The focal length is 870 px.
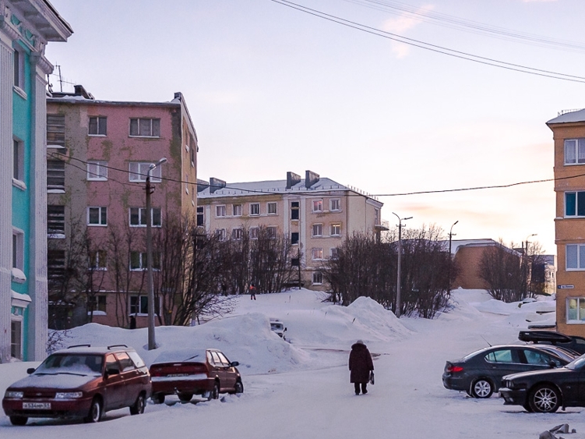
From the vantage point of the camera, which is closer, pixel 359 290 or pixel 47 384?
pixel 47 384

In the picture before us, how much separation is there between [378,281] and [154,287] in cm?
2743

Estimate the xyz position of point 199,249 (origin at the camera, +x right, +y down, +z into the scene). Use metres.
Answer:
(-5.14, 1.65, 48.67)

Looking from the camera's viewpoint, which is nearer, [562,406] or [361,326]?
[562,406]

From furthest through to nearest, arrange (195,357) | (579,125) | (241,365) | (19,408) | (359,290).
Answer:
(359,290) → (579,125) → (241,365) → (195,357) → (19,408)

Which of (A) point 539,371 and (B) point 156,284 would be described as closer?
(A) point 539,371

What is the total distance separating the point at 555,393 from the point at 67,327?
38.7 m

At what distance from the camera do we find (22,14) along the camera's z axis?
2904 cm

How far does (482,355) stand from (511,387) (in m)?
4.90

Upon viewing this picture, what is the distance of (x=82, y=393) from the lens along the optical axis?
16.0 meters

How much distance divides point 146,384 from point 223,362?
465 centimetres

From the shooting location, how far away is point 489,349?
22.5 metres

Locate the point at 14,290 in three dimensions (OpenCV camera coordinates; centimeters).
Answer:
(-904, 231, 2874)

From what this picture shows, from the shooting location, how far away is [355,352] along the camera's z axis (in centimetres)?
2345

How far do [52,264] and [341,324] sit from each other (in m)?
18.1

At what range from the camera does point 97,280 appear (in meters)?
55.9

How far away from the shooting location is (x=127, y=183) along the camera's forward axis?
5815cm

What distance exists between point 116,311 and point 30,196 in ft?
71.7

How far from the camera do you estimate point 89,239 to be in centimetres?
5366

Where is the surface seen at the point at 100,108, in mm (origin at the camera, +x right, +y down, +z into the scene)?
(-12660, -7312, 58385)

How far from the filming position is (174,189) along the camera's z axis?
58.3 m

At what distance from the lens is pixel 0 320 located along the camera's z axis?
87.3 feet

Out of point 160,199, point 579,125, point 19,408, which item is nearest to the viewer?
point 19,408
